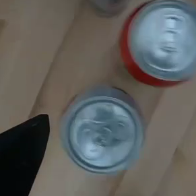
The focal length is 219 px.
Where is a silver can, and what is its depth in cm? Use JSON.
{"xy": [101, 132], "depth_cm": 14.9}
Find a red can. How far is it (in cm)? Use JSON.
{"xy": [167, 39], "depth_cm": 14.9}
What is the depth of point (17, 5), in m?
0.26
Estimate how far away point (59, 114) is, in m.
0.27
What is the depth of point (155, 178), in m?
0.28
